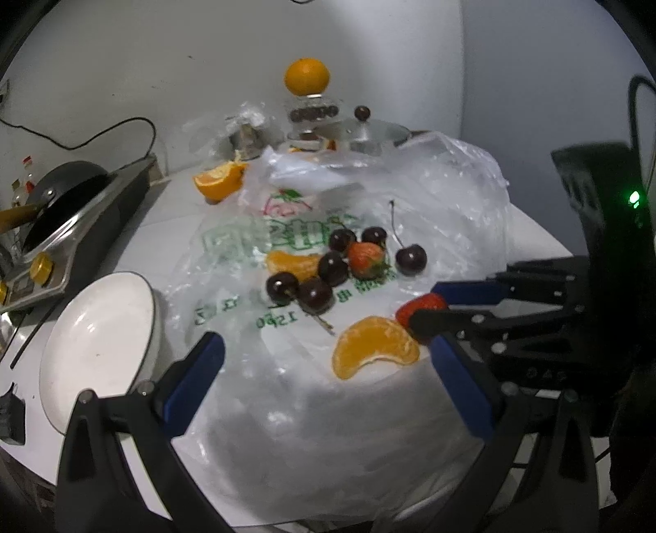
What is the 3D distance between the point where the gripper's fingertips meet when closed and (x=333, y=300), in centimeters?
7.9

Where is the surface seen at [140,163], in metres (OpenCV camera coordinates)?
(-0.391, -0.212, 0.389)

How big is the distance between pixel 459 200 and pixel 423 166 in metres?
0.049

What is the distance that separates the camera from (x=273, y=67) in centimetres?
46.8

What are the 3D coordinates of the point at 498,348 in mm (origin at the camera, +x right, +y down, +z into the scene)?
(74, 36, 86)

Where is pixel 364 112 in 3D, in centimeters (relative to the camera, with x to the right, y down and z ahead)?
(6.3, -25.4, 36.3)

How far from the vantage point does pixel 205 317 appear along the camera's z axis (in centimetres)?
20.1

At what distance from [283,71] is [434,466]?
72.9 cm

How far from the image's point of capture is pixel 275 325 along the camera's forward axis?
0.633 feet

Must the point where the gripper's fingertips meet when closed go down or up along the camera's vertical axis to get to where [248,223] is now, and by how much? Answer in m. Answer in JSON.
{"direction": "up", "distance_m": 0.075}

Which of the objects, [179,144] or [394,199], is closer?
[394,199]

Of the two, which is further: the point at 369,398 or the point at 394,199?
the point at 394,199

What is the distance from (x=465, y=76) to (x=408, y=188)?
78.7 centimetres

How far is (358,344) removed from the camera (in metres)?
0.155

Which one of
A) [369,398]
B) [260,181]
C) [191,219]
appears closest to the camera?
[369,398]

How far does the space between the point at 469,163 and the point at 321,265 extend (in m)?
0.165

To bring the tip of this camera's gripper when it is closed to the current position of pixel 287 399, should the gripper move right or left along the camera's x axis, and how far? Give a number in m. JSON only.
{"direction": "left", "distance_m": 0.025}

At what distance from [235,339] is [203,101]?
1.930 feet

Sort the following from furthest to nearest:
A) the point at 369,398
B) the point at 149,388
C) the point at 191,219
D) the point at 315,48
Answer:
the point at 315,48 > the point at 191,219 > the point at 369,398 > the point at 149,388

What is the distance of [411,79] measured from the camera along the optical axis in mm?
572

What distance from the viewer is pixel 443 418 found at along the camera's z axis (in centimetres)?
12.4

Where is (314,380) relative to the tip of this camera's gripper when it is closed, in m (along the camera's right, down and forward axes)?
(-0.008, 0.043, 0.026)

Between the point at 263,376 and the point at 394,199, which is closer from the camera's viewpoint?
the point at 263,376

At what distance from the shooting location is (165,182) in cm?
50.1

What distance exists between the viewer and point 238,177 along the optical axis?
33.8cm

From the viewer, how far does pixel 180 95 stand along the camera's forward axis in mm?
434

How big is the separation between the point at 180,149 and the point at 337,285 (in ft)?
1.927
